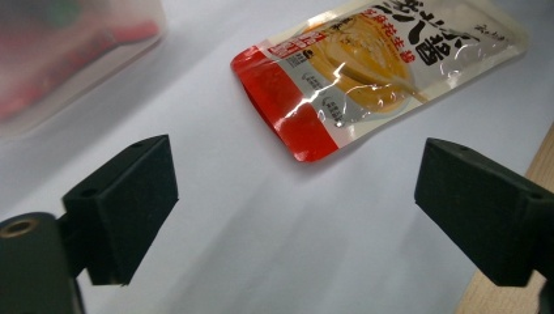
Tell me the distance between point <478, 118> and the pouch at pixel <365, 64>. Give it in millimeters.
69 millimeters.
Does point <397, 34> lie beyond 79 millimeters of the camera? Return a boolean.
True
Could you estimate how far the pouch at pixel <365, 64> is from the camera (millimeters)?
152 millimeters.
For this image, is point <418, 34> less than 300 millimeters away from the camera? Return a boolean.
True
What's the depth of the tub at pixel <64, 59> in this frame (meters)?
0.155 meters.
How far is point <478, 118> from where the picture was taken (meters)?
0.153 meters.
